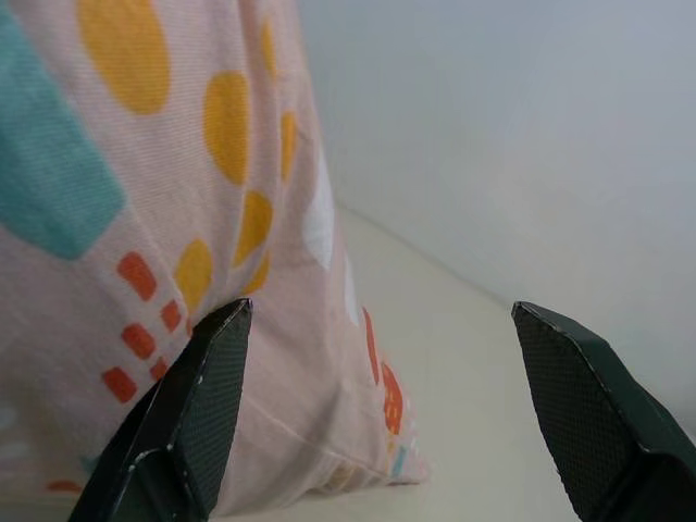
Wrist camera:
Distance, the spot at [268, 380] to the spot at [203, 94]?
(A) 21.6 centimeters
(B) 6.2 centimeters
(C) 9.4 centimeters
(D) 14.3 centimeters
C
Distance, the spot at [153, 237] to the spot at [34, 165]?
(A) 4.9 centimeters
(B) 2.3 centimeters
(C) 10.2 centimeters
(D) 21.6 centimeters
B
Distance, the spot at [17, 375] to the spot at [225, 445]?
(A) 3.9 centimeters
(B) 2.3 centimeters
A
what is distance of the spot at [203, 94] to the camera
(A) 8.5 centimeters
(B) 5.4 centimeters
A
